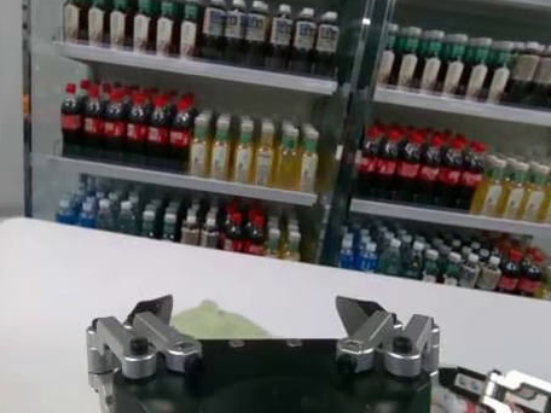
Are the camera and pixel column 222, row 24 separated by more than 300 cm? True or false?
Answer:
False.
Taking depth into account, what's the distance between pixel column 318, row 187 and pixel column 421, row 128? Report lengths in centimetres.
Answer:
Roughly 52.7 cm.
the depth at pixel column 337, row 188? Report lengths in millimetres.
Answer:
That's 1244 mm.
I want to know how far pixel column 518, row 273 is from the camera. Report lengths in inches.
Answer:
About 57.3 in.
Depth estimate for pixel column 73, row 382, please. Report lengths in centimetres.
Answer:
It's 31.5 cm away.
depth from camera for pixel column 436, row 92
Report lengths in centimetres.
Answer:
Approximately 133.7 cm.
